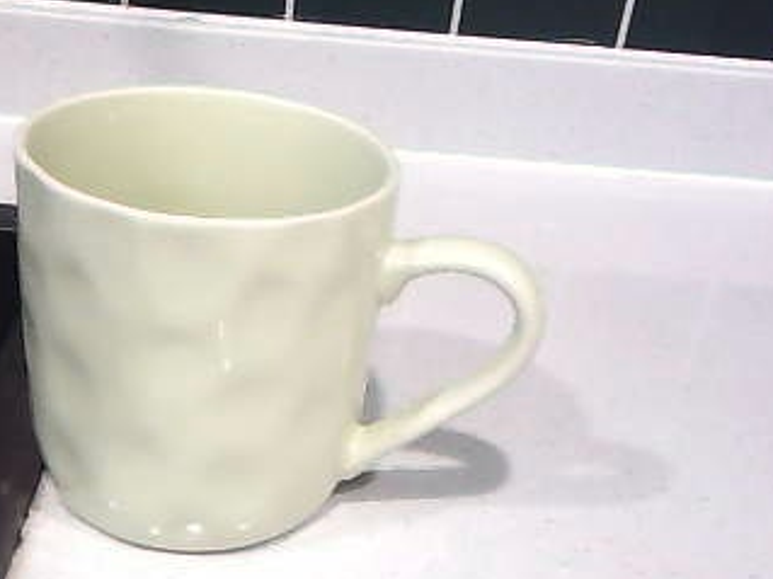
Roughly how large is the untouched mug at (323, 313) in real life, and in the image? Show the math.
Actual size ≈ 12.3 cm
Edges: (24, 324), (540, 306)
Apparent size = √((540 − 24)² + (324 − 306)²) = 516 px
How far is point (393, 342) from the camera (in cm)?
37.8
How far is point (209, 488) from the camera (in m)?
0.265
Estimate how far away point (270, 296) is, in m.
0.240
